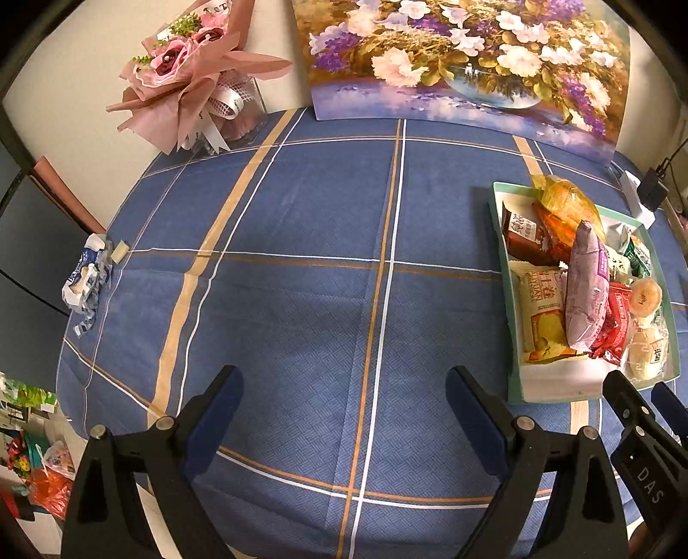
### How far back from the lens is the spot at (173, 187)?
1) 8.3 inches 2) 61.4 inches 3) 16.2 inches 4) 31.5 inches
3

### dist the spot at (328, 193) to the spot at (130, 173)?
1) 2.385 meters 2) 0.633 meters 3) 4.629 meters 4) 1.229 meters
2

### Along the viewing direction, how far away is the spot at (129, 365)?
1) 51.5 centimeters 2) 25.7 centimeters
2

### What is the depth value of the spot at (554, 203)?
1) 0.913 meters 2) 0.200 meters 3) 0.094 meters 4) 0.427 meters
2

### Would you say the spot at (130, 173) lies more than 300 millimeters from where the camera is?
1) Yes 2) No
1

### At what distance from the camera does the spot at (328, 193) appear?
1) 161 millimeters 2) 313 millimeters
2

